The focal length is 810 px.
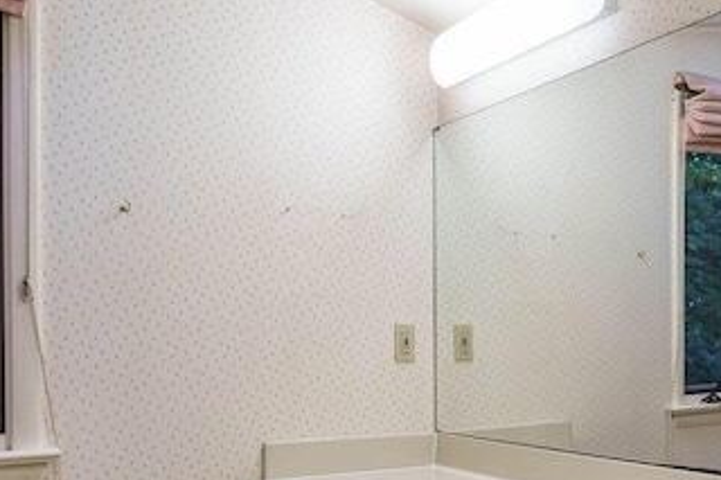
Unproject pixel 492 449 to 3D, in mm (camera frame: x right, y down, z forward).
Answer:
(348, 554, 2065)

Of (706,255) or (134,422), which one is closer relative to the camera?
(706,255)

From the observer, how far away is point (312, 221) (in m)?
2.18

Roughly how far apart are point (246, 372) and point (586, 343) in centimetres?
85

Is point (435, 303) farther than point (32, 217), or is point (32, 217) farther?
point (435, 303)

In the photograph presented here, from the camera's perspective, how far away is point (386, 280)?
2.28 m

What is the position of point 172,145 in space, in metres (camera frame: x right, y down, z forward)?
(-0.44, -0.22, 2.04)

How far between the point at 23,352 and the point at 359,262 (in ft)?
2.81

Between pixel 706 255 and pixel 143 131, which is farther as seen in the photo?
pixel 143 131

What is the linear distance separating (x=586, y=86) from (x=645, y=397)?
74cm

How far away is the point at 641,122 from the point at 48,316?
1.37 m

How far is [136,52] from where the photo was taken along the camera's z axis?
2.02m

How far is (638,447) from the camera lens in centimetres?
165

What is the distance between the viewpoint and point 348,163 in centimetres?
225

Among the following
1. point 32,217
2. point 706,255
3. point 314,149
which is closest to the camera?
point 706,255

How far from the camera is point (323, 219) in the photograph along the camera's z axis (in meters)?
2.20

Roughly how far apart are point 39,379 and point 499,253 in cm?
116

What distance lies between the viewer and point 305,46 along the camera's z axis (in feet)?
7.30

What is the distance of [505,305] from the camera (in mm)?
2162

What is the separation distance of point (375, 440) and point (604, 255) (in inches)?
32.2

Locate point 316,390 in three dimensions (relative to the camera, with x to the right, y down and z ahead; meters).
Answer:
(-0.11, 0.40, 2.15)

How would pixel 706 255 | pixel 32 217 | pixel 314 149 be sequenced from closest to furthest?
1. pixel 706 255
2. pixel 32 217
3. pixel 314 149

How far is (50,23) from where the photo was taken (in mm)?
1937
